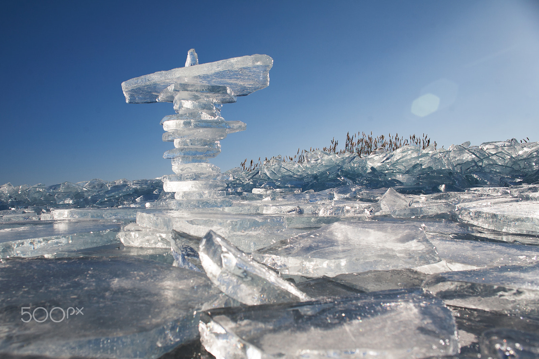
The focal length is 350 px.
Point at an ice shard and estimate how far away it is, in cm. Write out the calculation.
Location: (351, 249)
Edge pixels: (254, 257), (430, 244)
Apparent size = √((430 − 254)² + (257 − 244)²) = 176 px
Actual size ≈ 42.6 cm
Depth = focal length × actual size / apparent size = 350 × 42.6 / 176 = 84.7 cm
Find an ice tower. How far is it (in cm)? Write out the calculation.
Location: (199, 118)
Edge pixels: (181, 207), (210, 62)
Apparent size = √((210 − 181)² + (207 − 62)²) = 148 px
Actual size ≈ 78.8 cm
Depth = focal length × actual size / apparent size = 350 × 78.8 / 148 = 186.4 cm
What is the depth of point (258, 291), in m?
0.635
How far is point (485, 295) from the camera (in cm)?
66.2
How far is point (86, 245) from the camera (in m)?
1.078
